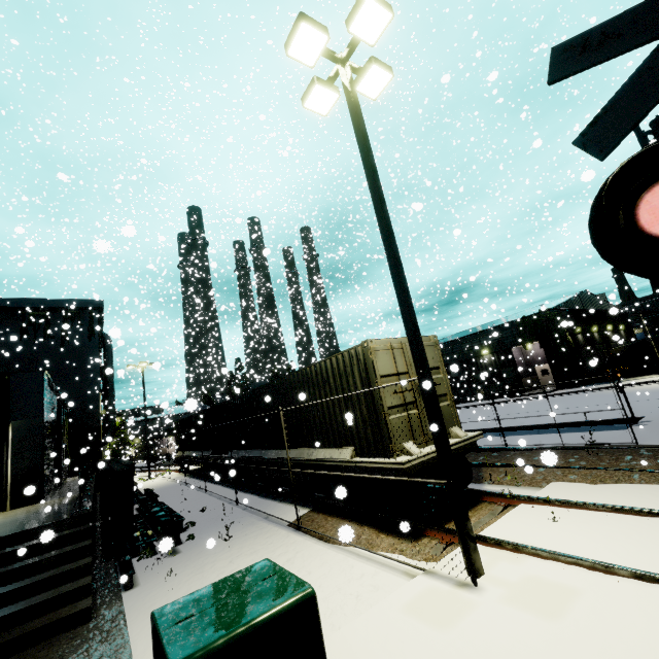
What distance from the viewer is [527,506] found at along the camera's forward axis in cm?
690

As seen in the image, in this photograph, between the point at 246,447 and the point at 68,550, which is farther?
the point at 246,447

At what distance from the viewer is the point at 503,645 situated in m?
3.50

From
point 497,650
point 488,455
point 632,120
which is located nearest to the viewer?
point 632,120

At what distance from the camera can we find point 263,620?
10.1 feet

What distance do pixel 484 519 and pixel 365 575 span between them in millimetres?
2888

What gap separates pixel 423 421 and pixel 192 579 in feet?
20.0

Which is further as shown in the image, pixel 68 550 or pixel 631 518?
pixel 68 550

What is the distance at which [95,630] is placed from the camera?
18.3 feet

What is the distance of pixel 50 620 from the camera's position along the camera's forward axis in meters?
5.71

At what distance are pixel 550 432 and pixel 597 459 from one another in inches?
322

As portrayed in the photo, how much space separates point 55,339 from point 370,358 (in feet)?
101

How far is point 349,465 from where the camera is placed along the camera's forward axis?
8000 mm

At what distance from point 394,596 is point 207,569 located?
4.74 metres

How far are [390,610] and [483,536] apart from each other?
2192 mm

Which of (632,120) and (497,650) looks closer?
(632,120)

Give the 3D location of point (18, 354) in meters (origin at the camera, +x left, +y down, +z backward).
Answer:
(24.21, 1.96, -25.61)

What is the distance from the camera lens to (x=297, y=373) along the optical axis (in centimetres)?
1055

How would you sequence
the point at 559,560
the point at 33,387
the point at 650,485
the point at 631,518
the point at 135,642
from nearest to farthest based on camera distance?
the point at 559,560
the point at 135,642
the point at 631,518
the point at 650,485
the point at 33,387

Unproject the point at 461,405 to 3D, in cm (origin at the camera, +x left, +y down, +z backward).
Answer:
(-1561, 893, -3888)

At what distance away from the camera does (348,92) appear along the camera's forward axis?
676cm

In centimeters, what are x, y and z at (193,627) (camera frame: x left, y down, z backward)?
(129, 281, -311)

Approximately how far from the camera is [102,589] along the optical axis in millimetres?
7223
